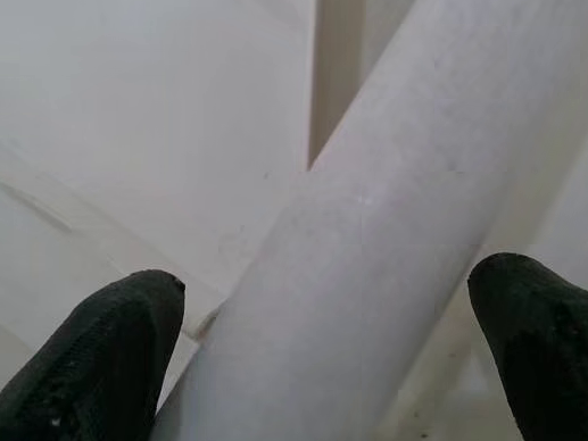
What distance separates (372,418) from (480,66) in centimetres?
6.5

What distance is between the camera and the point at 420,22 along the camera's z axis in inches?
3.23

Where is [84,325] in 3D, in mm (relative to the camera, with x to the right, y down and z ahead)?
(-32, 16, 71)

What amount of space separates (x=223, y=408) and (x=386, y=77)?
0.208ft

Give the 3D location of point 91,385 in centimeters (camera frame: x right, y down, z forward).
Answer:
(-2.8, 2.3, 6.4)

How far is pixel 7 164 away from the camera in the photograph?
17.2 cm

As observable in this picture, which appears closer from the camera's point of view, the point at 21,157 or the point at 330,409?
the point at 330,409

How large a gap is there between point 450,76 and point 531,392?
0.05m

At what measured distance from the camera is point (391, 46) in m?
0.08

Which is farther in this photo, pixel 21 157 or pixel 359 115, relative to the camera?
pixel 21 157

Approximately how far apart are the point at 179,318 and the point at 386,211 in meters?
0.05

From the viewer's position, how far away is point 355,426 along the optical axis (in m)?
0.08

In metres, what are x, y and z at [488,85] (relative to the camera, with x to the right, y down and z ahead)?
(0.034, -0.024, 0.082)

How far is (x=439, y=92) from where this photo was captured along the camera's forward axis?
0.260 feet

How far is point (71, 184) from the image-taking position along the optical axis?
0.17m

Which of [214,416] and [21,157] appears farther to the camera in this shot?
[21,157]

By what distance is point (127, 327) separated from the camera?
0.08 m

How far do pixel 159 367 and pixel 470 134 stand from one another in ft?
0.23

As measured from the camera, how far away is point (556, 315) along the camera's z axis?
0.07 m

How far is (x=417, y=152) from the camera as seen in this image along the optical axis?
7.8cm
